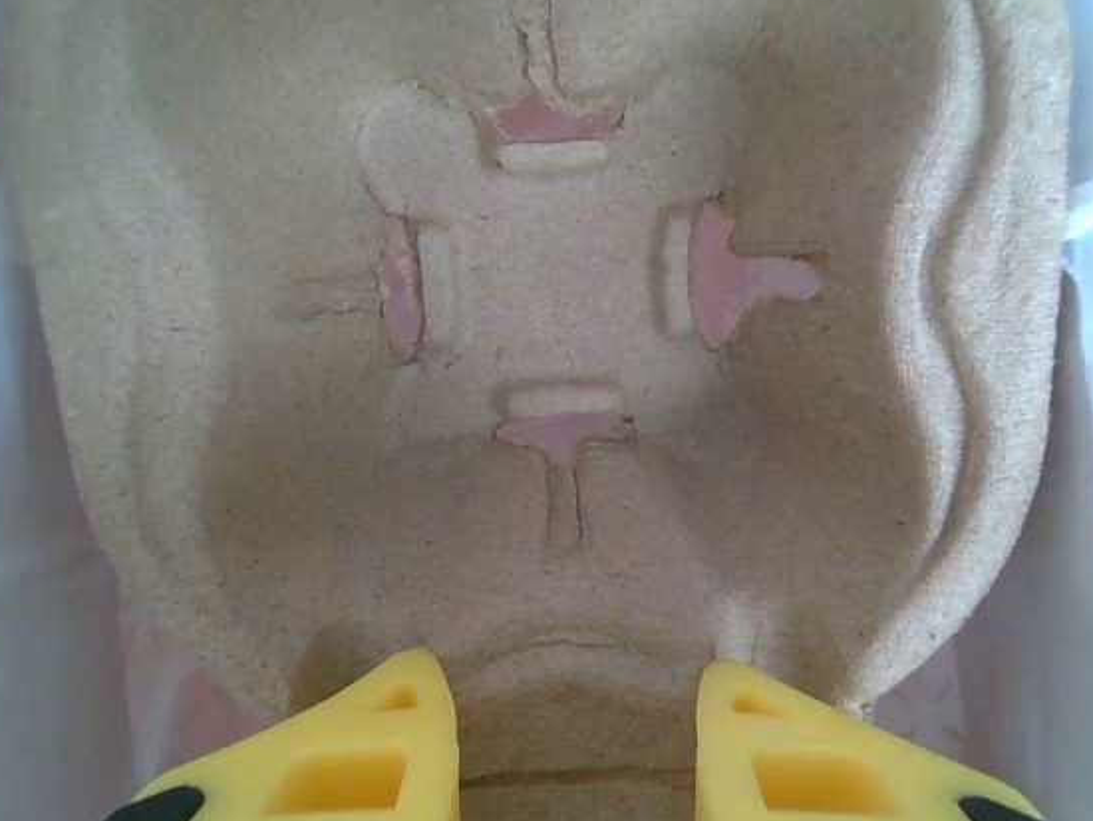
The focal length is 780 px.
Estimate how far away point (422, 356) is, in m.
0.114
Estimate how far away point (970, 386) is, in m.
0.080
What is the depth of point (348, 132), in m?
0.101
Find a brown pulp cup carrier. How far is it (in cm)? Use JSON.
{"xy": [557, 295], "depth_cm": 11.4}
